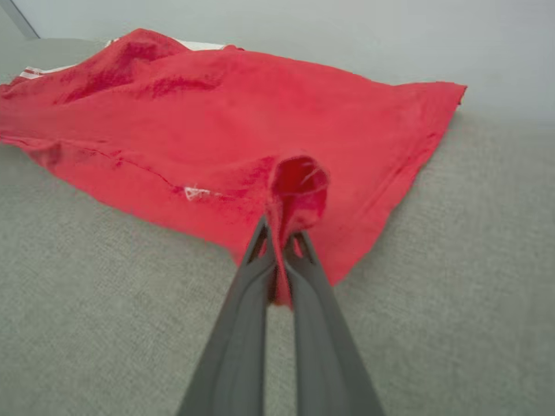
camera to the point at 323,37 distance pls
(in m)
0.408 metres
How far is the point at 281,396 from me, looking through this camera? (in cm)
14.3 centimetres
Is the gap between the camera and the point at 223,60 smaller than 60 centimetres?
yes
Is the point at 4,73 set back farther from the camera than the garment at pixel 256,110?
yes
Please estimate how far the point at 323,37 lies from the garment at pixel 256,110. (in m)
0.229 metres
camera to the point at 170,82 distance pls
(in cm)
29.4 centimetres
